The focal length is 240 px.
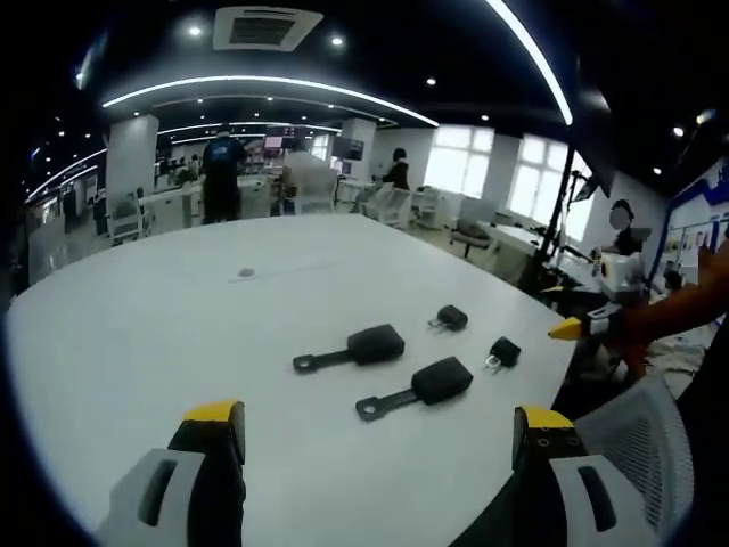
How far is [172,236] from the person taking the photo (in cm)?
69.6

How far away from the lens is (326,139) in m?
5.378

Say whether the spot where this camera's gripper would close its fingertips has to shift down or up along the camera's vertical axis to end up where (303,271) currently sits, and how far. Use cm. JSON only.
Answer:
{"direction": "up", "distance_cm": 11.3}

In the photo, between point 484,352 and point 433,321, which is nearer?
point 484,352

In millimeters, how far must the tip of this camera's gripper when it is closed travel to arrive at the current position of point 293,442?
157

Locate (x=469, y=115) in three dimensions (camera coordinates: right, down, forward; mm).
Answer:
(2092, -3889, 3897)

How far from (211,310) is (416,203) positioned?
15.091ft

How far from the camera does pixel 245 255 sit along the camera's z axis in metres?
0.608

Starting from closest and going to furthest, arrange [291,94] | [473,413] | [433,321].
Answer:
1. [473,413]
2. [433,321]
3. [291,94]

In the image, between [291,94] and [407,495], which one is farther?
[291,94]

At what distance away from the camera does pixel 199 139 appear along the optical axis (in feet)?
12.954

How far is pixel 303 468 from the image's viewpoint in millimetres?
183

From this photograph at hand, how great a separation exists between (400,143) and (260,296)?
6581mm

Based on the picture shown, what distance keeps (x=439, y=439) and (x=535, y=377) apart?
9.31 inches

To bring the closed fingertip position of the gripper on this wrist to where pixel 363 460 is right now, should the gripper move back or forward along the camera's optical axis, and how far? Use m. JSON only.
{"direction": "forward", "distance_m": 0.087}

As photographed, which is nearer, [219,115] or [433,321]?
[433,321]

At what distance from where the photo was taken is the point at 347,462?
19.9 centimetres

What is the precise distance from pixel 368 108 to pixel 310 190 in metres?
4.090

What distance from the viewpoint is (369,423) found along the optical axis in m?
0.247

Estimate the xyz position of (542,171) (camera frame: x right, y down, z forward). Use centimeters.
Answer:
(327.5, -238.2, 339.2)

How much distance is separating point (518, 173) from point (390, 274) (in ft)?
15.889

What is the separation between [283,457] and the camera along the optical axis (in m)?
0.188

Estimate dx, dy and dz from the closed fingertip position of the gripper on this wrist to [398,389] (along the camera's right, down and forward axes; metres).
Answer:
(0.029, 0.066, 0.184)

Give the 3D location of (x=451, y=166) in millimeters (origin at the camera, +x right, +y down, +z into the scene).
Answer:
(1776, -2904, 4767)

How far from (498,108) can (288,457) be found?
5.289 m

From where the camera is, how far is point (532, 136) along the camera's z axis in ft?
10.748

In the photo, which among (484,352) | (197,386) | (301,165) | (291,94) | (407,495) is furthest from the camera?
(291,94)
